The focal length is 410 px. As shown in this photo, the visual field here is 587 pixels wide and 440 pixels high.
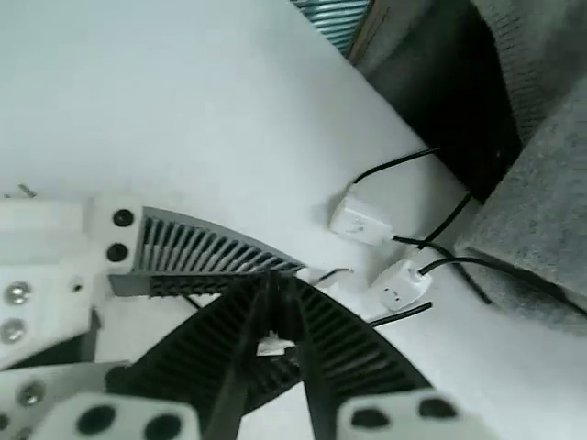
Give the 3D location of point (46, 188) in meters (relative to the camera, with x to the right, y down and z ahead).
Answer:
(-0.190, -0.024, 0.310)

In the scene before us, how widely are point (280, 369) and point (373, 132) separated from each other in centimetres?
38.9

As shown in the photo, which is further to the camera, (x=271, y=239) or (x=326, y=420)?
(x=271, y=239)

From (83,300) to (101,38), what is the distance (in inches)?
15.44

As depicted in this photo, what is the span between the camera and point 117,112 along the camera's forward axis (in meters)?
0.370

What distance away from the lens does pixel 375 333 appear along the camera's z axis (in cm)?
10.0

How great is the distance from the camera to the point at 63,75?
37.2cm

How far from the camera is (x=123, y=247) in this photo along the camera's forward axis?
125 millimetres

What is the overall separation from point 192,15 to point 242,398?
0.488m

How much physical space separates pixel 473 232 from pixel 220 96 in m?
0.277

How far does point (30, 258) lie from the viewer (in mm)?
100

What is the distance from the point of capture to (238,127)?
40.8 centimetres

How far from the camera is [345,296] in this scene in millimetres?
346

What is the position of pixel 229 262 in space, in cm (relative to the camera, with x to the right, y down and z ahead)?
(-2.4, 1.4, 13.7)

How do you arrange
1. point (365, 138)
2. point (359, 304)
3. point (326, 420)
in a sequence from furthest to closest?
point (365, 138), point (359, 304), point (326, 420)

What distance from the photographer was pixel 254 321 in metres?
0.107

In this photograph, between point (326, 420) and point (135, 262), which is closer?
point (326, 420)

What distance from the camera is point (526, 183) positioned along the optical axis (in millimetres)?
330

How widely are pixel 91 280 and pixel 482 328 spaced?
0.356m

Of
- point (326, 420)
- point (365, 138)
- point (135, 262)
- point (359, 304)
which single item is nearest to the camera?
point (326, 420)

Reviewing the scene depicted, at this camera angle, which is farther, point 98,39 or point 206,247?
point 98,39

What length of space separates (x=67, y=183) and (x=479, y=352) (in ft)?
1.202

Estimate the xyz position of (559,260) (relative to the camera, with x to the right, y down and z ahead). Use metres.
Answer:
(0.185, 0.029, 0.298)
